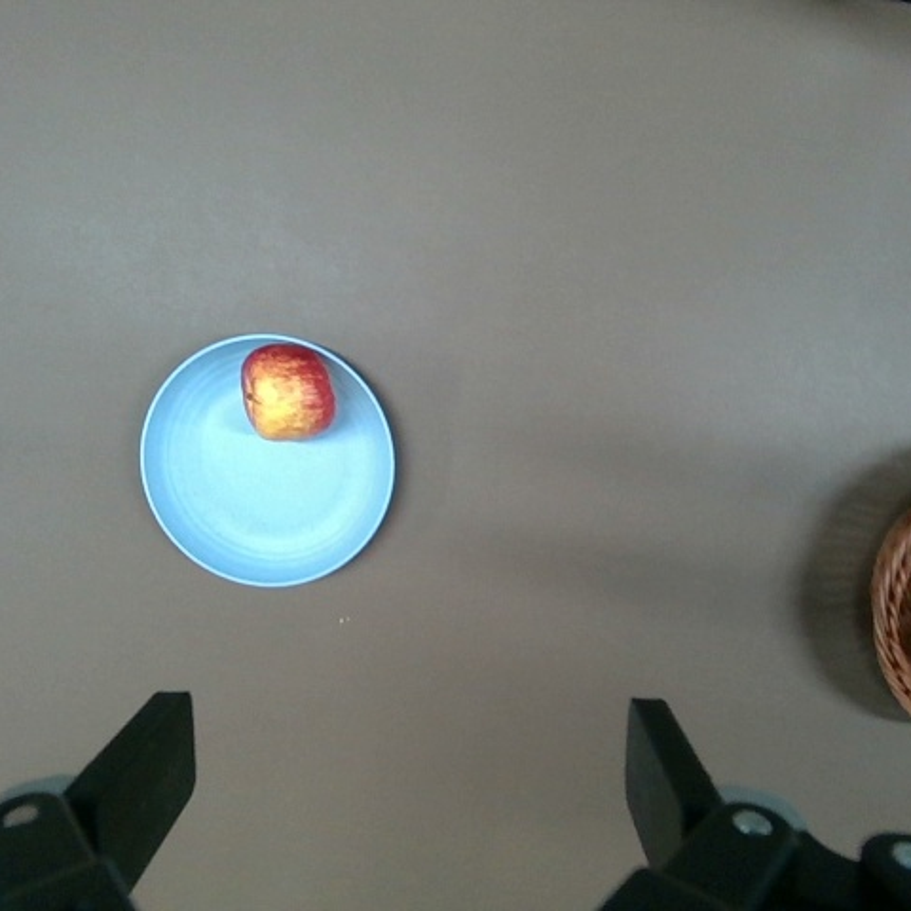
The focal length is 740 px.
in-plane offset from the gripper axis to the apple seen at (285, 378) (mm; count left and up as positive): [113, 91]
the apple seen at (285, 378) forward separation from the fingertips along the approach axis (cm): 36.7
